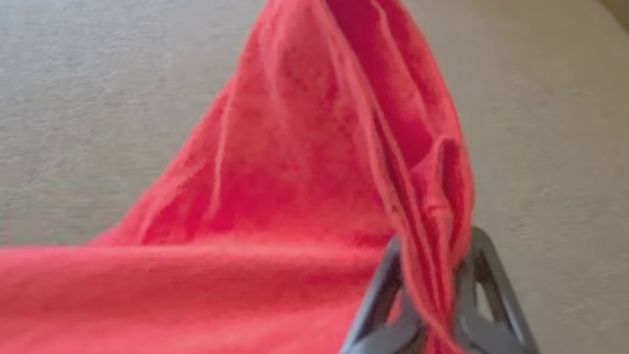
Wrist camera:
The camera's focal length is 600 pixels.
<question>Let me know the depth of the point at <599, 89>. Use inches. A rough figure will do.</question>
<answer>About 14in.</answer>
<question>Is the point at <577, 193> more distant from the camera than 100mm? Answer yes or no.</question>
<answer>Yes.</answer>
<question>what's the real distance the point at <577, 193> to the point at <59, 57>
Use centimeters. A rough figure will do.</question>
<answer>About 28cm.</answer>
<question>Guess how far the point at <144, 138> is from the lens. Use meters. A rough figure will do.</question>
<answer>About 0.31m.</answer>
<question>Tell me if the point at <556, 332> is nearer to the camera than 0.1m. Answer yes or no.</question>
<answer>No.</answer>
